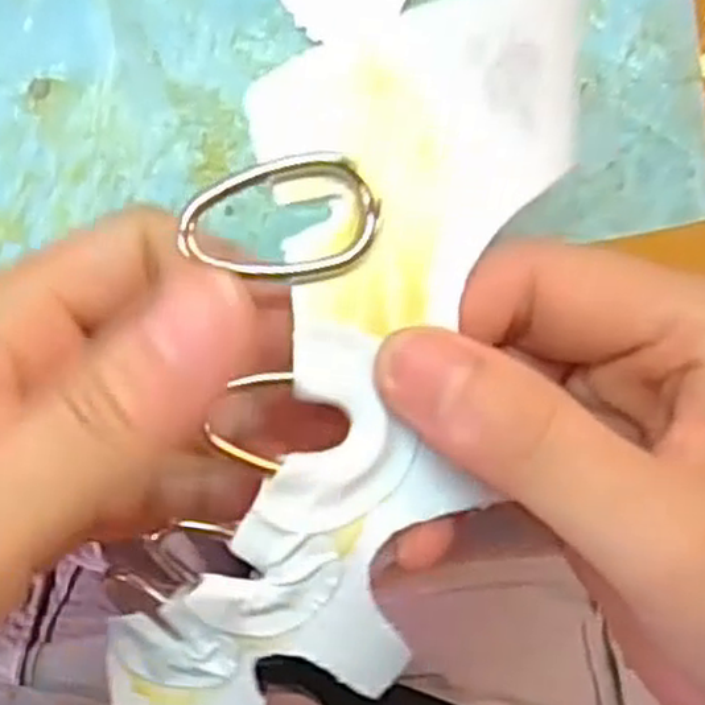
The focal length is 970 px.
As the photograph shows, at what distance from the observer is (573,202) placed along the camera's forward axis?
25.9 centimetres

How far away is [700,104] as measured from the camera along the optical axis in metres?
0.261

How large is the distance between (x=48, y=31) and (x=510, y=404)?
160 millimetres

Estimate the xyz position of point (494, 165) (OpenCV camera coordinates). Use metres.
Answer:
(0.024, -0.032, 0.185)

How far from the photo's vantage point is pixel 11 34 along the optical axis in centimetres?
25.0

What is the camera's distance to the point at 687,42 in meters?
0.261

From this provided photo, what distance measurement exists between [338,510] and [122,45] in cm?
14.0

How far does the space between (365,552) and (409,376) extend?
36 millimetres

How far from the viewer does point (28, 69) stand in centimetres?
25.0

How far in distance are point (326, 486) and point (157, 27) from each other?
5.41 inches

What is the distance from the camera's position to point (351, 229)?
172 millimetres

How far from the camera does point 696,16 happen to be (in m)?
0.262

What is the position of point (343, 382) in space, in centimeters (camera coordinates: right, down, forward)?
(-0.2, 0.6, 17.4)

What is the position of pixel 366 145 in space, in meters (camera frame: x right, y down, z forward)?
(0.001, -0.034, 0.171)

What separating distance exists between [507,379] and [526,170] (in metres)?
0.044

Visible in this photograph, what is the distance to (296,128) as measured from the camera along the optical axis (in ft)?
0.555

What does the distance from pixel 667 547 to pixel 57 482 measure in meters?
0.096

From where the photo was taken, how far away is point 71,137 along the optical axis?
0.819 feet
